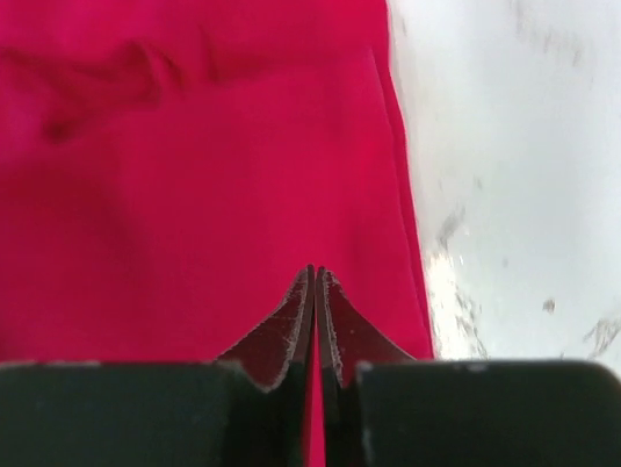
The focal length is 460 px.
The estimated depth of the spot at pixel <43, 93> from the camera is 21.0 cm.
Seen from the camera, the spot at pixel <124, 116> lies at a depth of 20.8 cm.
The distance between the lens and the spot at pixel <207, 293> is 20.6 cm.
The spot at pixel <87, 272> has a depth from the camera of 21.0 cm.
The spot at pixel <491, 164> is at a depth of 19.7 cm.
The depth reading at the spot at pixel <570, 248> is 19.7 cm.
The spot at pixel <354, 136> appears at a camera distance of 19.9 cm.
